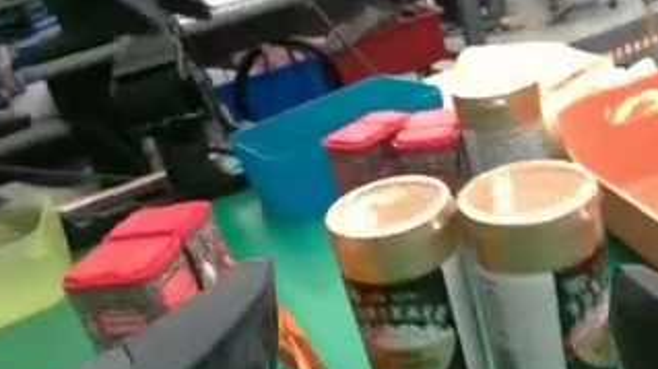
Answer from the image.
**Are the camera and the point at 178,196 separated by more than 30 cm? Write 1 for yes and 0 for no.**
1

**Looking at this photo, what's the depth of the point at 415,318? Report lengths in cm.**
around 29.1 cm

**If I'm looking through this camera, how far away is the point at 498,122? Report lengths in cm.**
around 41.7 cm

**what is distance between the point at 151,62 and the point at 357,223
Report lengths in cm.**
around 42.1 cm

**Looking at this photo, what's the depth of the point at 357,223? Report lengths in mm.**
around 296 mm

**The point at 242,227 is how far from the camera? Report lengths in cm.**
around 62.3 cm

